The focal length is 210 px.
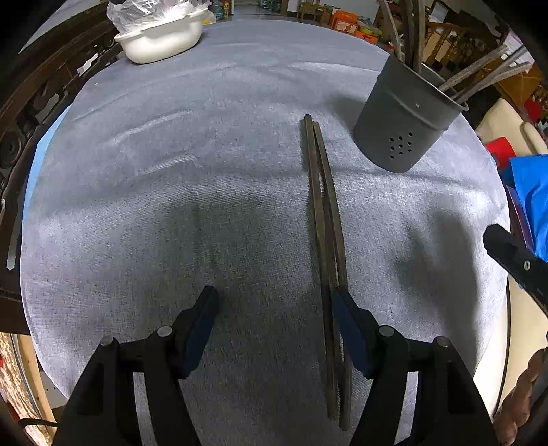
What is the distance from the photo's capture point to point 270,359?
0.108 m

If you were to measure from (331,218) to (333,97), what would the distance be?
167 millimetres

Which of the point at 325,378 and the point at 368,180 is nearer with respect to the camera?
the point at 325,378

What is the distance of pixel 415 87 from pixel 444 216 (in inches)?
5.18

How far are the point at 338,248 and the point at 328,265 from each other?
0.044 feet

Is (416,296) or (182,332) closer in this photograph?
(182,332)

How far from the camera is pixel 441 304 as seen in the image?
0.129 metres

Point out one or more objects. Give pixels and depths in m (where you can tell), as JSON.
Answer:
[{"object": "dark grey perforated holder", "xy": [407, 118], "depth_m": 0.118}, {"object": "white basin", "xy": [160, 34]}]

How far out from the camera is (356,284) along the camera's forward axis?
13.0 centimetres

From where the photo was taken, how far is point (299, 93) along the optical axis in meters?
0.199

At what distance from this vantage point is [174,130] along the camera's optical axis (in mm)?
163

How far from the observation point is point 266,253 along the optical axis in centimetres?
13.2

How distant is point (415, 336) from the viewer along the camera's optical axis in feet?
0.389

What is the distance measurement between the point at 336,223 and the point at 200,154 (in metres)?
0.118

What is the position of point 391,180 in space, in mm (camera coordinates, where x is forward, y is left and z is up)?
(165, -107, 49)

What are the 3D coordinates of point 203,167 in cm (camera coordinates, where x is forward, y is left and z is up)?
(15.0, 5.4, 5.2)

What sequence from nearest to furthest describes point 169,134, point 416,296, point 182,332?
point 182,332 → point 416,296 → point 169,134

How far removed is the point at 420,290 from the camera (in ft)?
0.434
